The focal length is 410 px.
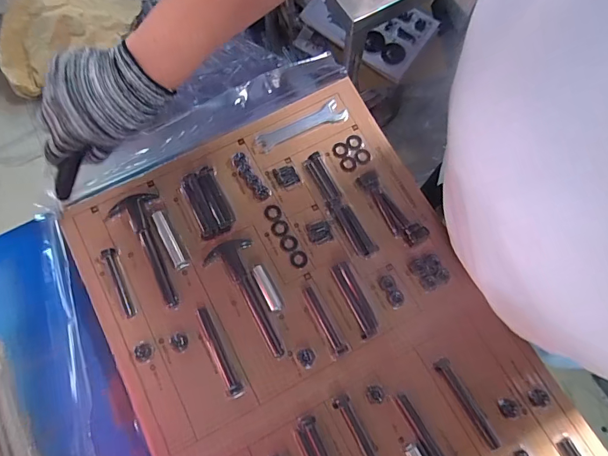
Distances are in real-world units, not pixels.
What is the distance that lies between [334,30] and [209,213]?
44.55 inches

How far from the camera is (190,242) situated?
0.458 meters

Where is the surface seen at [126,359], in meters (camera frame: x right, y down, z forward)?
(-0.186, 0.137, 0.420)

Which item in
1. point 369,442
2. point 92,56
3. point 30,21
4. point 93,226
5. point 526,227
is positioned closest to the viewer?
point 526,227

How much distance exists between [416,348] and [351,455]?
0.125m

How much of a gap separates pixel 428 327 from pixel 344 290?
0.097 meters

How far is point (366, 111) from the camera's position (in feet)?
1.711

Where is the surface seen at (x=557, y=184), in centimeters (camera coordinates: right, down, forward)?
(15.2, -2.6, 25.4)

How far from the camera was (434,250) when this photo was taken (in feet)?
1.546

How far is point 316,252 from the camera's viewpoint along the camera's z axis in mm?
465

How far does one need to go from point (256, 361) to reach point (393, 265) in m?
0.184

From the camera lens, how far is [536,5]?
0.230 meters

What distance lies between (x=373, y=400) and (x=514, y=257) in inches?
8.36

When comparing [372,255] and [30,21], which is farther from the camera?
[30,21]

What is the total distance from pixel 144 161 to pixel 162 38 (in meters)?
0.164

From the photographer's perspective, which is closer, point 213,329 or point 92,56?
point 92,56

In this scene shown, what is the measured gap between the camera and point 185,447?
39.8 centimetres

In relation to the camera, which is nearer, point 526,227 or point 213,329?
point 526,227

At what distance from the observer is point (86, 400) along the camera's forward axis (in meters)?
0.420

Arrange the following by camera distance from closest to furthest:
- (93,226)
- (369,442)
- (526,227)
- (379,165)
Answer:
(526,227) < (369,442) < (93,226) < (379,165)

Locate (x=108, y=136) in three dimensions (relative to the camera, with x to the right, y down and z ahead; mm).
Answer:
(-185, -86, 380)

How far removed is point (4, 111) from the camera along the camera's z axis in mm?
1765

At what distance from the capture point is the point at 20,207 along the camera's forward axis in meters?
1.670
